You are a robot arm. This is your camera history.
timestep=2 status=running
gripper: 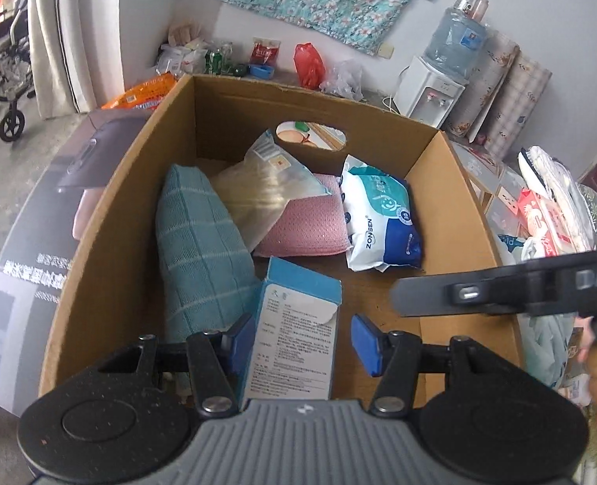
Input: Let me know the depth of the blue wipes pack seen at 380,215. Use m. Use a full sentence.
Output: The z-distance from the camera to the blue wipes pack seen at 380,215 is 0.283 metres.
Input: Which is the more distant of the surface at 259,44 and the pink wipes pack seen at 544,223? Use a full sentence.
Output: Depth comparison of the surface at 259,44 and the pink wipes pack seen at 544,223: the farther is the surface at 259,44.
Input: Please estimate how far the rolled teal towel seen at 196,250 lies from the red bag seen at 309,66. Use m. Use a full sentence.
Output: The estimated distance from the red bag seen at 309,66 to the rolled teal towel seen at 196,250 is 1.556 metres.
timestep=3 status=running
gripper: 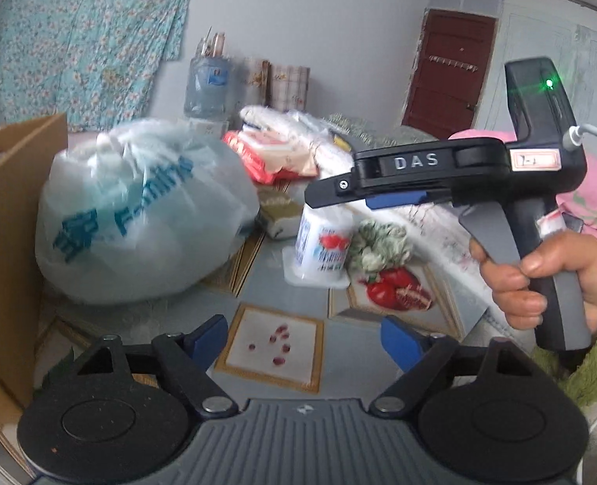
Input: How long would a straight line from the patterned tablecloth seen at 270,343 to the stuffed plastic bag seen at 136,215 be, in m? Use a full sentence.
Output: The distance from the patterned tablecloth seen at 270,343 to the stuffed plastic bag seen at 136,215 is 0.128 metres.
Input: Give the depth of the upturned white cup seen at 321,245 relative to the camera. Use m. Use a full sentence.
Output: The camera sees the upturned white cup seen at 321,245 at a depth of 0.249 metres.
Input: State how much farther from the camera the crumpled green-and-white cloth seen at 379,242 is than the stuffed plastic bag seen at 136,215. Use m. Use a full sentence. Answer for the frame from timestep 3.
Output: Behind the stuffed plastic bag seen at 136,215, at a greater camera distance, sits the crumpled green-and-white cloth seen at 379,242, by 0.106 metres.
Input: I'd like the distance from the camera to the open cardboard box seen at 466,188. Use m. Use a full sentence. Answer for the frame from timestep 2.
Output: Seen from the camera, the open cardboard box seen at 466,188 lies at a depth of 0.250 metres.
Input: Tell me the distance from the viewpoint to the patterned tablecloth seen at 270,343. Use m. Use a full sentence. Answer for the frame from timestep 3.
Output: The depth at the patterned tablecloth seen at 270,343 is 0.196 metres.
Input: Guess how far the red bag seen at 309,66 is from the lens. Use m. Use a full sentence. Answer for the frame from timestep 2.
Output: The camera sees the red bag seen at 309,66 at a depth of 1.426 metres.
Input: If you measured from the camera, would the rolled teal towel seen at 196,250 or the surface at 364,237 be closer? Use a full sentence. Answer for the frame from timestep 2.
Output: In the comparison between the rolled teal towel seen at 196,250 and the surface at 364,237, the closer to the camera is the rolled teal towel seen at 196,250.
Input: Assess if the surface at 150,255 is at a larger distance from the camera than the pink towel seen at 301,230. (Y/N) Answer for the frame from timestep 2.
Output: N
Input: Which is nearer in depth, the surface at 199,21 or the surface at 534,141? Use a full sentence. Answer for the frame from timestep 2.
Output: Measured from the camera, the closer of the surface at 199,21 and the surface at 534,141 is the surface at 199,21.
